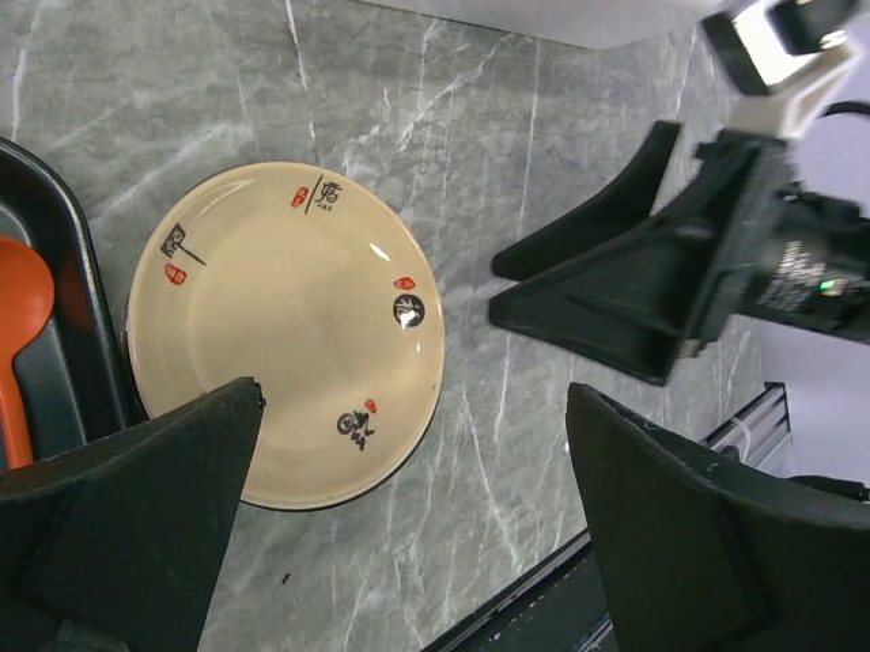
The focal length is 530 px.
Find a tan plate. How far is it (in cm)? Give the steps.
Pixel: (282, 277)
Endpoints: (164, 217), (416, 443)
Span in the image = √((416 - 164)² + (443 - 217)²) = 338 px
Physical span ≈ 15.5 cm
Depth = focal length · physical span / span in the image = 530 · 15.5 / 338 = 24.3 cm
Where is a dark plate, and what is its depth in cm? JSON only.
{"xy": [74, 383], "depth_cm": 20.9}
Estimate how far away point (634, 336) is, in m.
0.225
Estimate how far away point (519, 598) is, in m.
0.379
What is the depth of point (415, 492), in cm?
32.1
